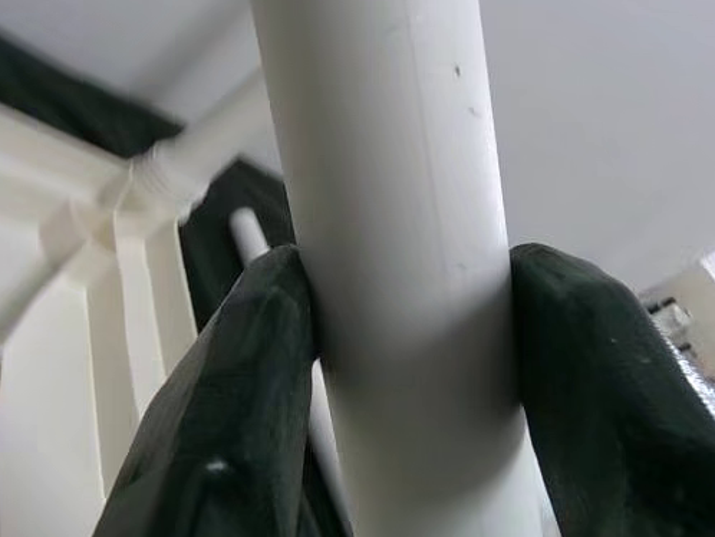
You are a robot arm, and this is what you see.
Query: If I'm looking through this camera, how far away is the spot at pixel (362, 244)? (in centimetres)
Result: 8.0 cm
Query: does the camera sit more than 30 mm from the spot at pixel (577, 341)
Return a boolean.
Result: True
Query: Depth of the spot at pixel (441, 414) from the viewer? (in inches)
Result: 3.3 in
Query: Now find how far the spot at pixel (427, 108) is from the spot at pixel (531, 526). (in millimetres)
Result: 68 mm
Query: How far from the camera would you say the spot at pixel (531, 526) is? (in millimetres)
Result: 95 mm
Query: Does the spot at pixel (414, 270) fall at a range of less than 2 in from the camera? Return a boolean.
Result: False
